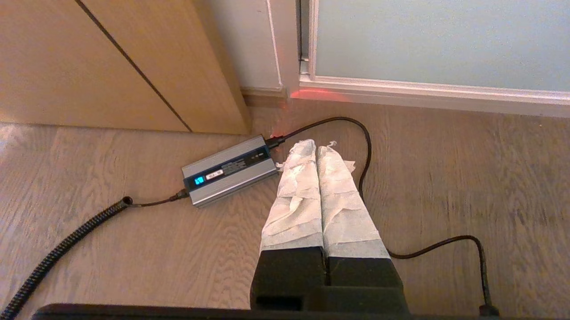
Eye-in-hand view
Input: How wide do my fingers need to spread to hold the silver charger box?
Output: The width across the silver charger box works out to 10.7 cm.
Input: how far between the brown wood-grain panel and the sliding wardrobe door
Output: The actual distance between the brown wood-grain panel and the sliding wardrobe door is close to 63.8 cm.
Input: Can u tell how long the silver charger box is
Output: End to end, the silver charger box spans about 22.3 cm.
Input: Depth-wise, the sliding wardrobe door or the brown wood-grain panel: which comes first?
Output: Of the sliding wardrobe door and the brown wood-grain panel, the shallower in depth is the brown wood-grain panel.
